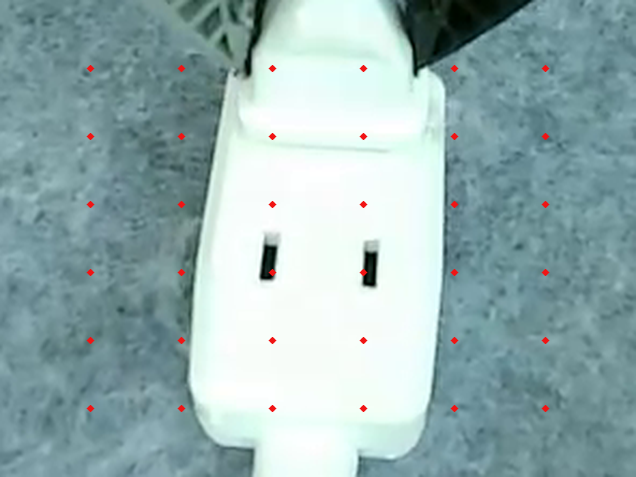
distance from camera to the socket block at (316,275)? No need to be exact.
Close to 5 inches.
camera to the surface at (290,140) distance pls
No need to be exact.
I'd estimate 5 inches.
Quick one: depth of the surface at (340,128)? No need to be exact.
5 inches.
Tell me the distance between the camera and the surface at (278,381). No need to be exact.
Close to 5 inches.
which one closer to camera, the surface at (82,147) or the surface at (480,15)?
The surface at (480,15) is closest.
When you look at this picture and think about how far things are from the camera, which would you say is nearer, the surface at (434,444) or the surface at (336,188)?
the surface at (336,188)
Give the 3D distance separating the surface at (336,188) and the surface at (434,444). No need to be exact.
Best guess: 2 inches.
